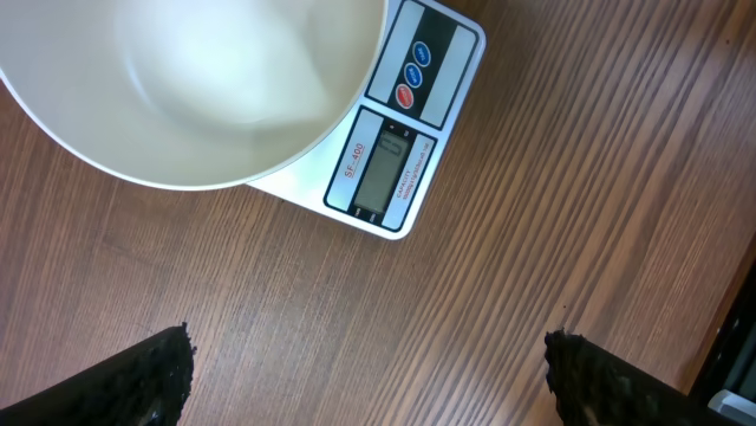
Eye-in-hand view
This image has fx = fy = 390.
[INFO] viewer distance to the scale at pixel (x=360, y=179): 25.0 centimeters
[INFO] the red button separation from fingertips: 18.8 centimeters
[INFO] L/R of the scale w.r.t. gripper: left
